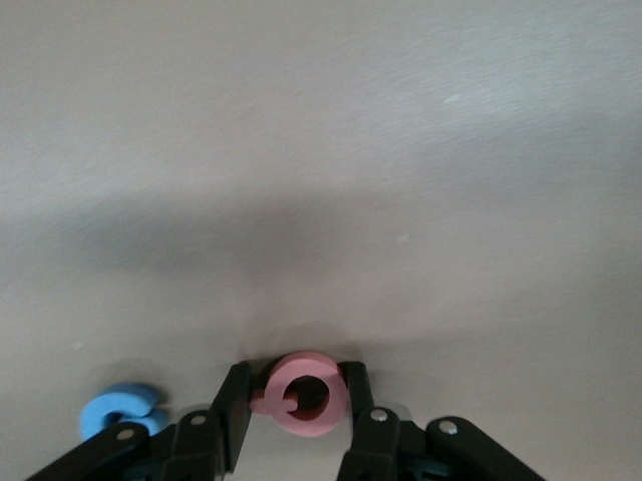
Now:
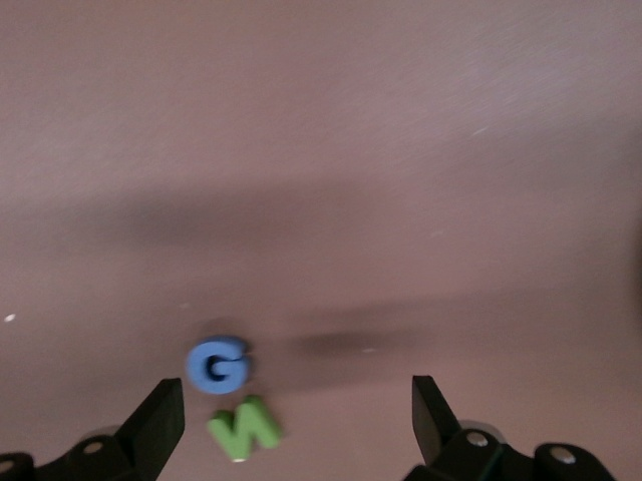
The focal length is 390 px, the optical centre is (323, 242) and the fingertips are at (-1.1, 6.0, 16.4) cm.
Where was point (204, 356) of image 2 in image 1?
[103, 412]
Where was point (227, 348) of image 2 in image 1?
[133, 400]
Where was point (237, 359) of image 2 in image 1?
[145, 415]
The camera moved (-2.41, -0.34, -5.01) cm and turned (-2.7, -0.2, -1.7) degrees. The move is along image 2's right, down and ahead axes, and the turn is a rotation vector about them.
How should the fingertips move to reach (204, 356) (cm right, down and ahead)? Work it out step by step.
Same point in image 1: (103, 412)
Lens distortion: small
Without the rotation = (103, 412) rotated by (2.7, 0.2, 1.7) degrees = (104, 384)
Parallax in x = 104 - 204 = -100 px
Pixels from centre = 104 - 323 = -219 px
Depth = (focal length · move right - pixels from centre · move ahead) / parallax = (390 · (-2.41) - (-219) · (-5.01)) / (-100) = (-939.9 - 1097.19) / (-100) = -2037.09 / (-100) = 20.4 cm
Right of the camera = (x - centre x) · depth / focal length = (204 - 323) · 20.4 / 390 = -6.2 cm
Down from the camera = (y - centre y) · depth / focal length = (356 - 242) · 20.4 / 390 = 6.0 cm
From the fingertips = (right, down, depth) - fingertips = (-6.2, 6.0, 20.4) - (-1.1, 6.0, 16.4) = (-5.1, 0.0, 4.0) cm
Between the fingers? no
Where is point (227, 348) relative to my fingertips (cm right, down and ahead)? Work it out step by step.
Same point in image 1: (133, 400)
Lens distortion: small
Without the rotation = (133, 400) rotated by (2.7, 0.2, 1.7) degrees = (134, 373)
Parallax in x = 134 - 227 = -93 px
Pixels from centre = 134 - 323 = -189 px
Depth = (focal length · move right - pixels from centre · move ahead) / parallax = (390 · (-2.41) - (-189) · (-5.01)) / (-93) = (-939.9 - 946.89) / (-93) = -1886.79 / (-93) = 20.3 cm
Right of the camera = (x - centre x) · depth / focal length = (227 - 323) · 20.3 / 390 = -5.0 cm
Down from the camera = (y - centre y) · depth / focal length = (348 - 242) · 20.3 / 390 = 5.5 cm
From the fingertips = (right, down, depth) - fingertips = (-5.0, 5.5, 20.3) - (-1.1, 6.0, 16.4) = (-3.9, -0.5, 3.9) cm
Between the fingers? no
